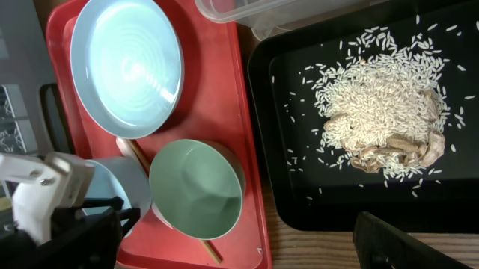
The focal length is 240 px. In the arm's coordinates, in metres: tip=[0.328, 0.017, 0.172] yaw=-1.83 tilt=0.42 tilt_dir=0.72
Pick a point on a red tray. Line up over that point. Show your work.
Red tray: at (210, 116)
Going straight down, the gripper lands at: (296, 135)
Gap right in the image ~ -0.103 m
Gap up in the image ~ 0.015 m
Image right, in the arm's axes = (cos(yaw), sin(yaw)) = (cos(-1.83), sin(-1.83)) = (-0.256, -0.967)
Image up, in the arm's axes = (-sin(yaw), cos(yaw)) = (0.967, -0.256)
Move = gap right * image right + gap up * image up = -0.103 * (-0.256, -0.967) + 0.015 * (0.967, -0.256) = (0.041, 0.096) m
Target = tip + move = (0.328, 0.017) + (0.041, 0.096) = (0.369, 0.113) m
Length of the move = sqrt(0.041**2 + 0.096**2) = 0.104 m
Lined up already (within 0.02 m)? 0.104 >= 0.02, so no
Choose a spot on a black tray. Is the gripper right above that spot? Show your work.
Black tray: at (439, 212)
Going straight down, the gripper lands at: (296, 135)
Gap right in the image ~ 0.130 m
Gap up in the image ~ -0.059 m
Image right, in the arm's axes = (cos(yaw), sin(yaw)) = (cos(-1.83), sin(-1.83)) = (-0.256, -0.967)
Image up, in the arm's axes = (-sin(yaw), cos(yaw)) = (0.967, -0.256)
Move = gap right * image right + gap up * image up = 0.130 * (-0.256, -0.967) + (-0.059) * (0.967, -0.256) = (-0.090, -0.111) m
Target = tip + move = (0.328, 0.017) + (-0.090, -0.111) = (0.238, -0.094) m
Length of the move = sqrt((-0.090)**2 + (-0.111)**2) = 0.143 m
Lined up (within 0.02 m)? 0.143 >= 0.02, so no
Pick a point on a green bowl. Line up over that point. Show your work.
Green bowl: at (197, 174)
Going straight down, the gripper lands at: (296, 135)
Gap right in the image ~ -0.124 m
Gap up in the image ~ -0.062 m
Image right, in the arm's axes = (cos(yaw), sin(yaw)) = (cos(-1.83), sin(-1.83)) = (-0.256, -0.967)
Image up, in the arm's axes = (-sin(yaw), cos(yaw)) = (0.967, -0.256)
Move = gap right * image right + gap up * image up = -0.124 * (-0.256, -0.967) + (-0.062) * (0.967, -0.256) = (-0.028, 0.136) m
Target = tip + move = (0.328, 0.017) + (-0.028, 0.136) = (0.300, 0.153) m
Length of the move = sqrt((-0.028)**2 + 0.136**2) = 0.139 m
Lined up already (within 0.02 m)? 0.139 >= 0.02, so no
